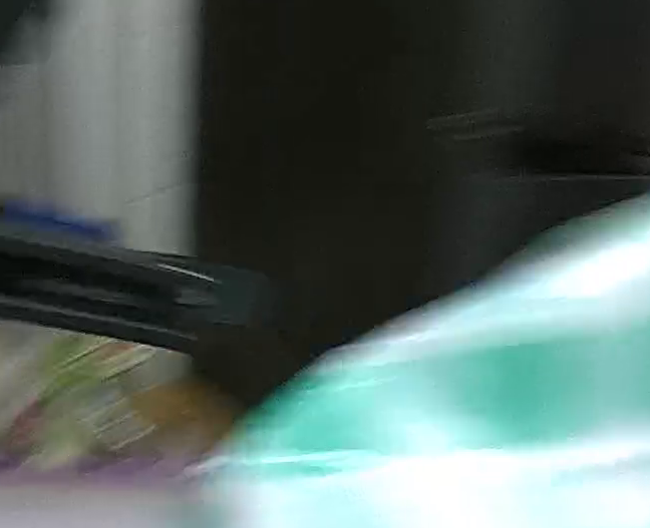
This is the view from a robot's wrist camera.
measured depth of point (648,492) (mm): 326
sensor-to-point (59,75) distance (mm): 1175
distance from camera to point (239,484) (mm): 324
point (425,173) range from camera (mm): 688
